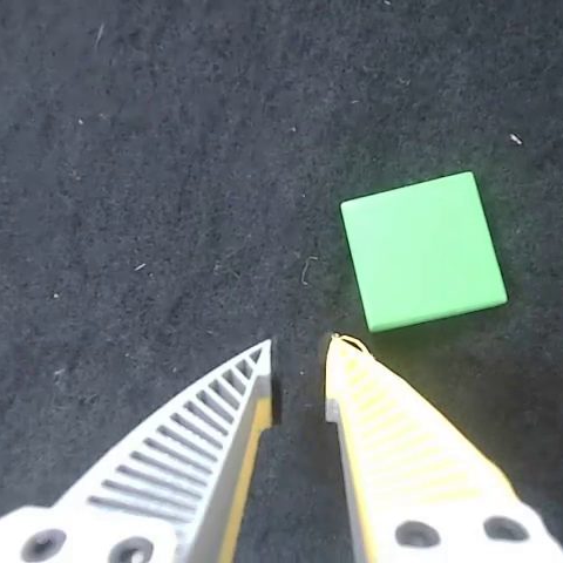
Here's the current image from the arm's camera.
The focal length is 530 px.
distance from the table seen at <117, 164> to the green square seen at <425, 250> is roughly 0.095m
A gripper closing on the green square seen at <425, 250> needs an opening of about 0.035m.
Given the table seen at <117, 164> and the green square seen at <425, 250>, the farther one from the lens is the table.
